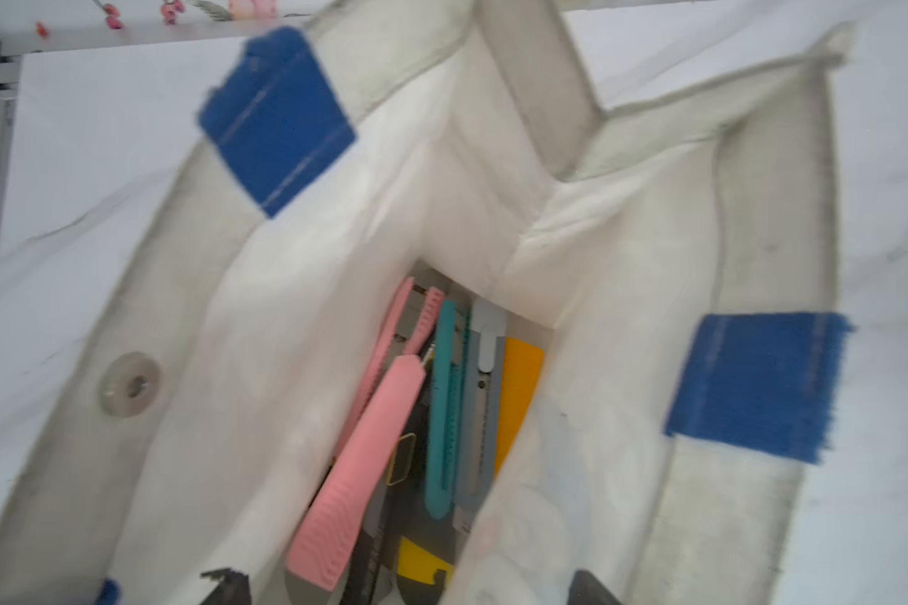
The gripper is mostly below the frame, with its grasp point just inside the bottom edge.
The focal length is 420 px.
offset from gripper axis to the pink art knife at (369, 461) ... 2.8 centimetres to the left, 9.2 centimetres down
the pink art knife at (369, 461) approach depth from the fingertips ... 15.5 centimetres
